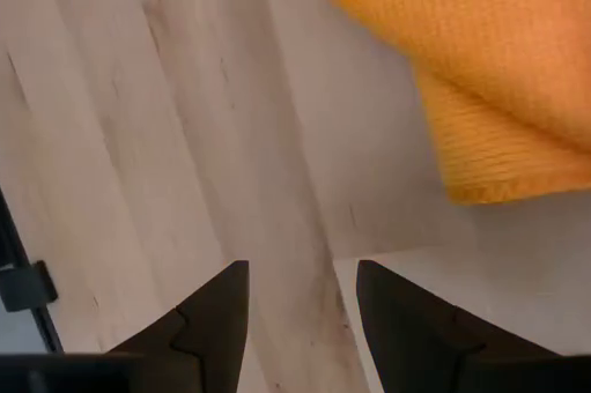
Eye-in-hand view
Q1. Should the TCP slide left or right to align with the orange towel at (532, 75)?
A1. right

